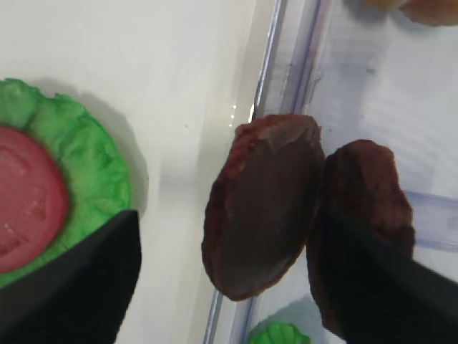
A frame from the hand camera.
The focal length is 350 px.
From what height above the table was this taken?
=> approximately 20.9 cm
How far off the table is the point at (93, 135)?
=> approximately 2.2 cm
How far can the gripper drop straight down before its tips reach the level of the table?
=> approximately 9.3 cm
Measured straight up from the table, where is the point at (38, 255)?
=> approximately 3.1 cm
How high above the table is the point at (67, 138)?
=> approximately 2.1 cm
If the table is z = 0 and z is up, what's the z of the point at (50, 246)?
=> approximately 2.5 cm
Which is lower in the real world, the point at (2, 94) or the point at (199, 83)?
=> the point at (199, 83)
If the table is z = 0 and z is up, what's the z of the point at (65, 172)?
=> approximately 2.2 cm
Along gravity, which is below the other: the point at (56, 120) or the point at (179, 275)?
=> the point at (179, 275)
